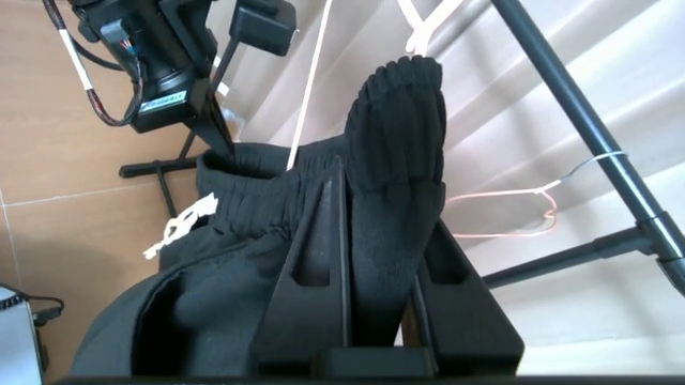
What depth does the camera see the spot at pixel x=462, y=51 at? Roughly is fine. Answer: About 72 cm.
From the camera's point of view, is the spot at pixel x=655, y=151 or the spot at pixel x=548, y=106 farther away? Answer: The spot at pixel x=548, y=106 is the more distant one.
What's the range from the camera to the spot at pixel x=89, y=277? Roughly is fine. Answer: Its depth is about 100 cm.
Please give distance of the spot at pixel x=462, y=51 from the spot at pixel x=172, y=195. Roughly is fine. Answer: ~105 cm
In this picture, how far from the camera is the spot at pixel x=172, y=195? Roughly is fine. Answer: Somewhere near 124 cm.
